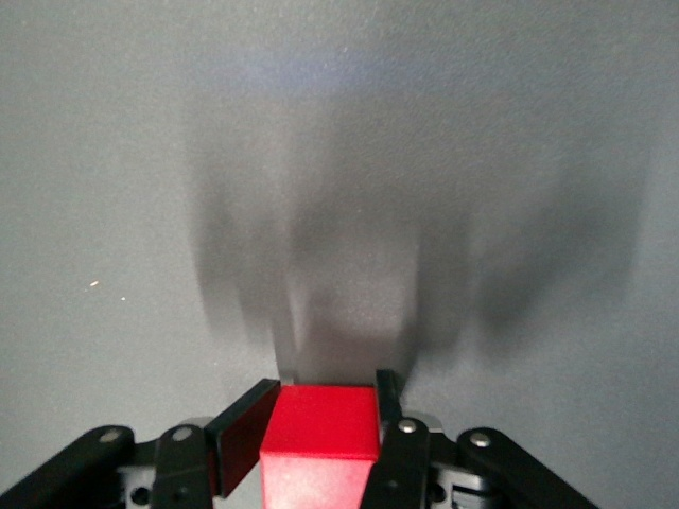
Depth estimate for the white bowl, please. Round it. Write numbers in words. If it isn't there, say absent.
absent
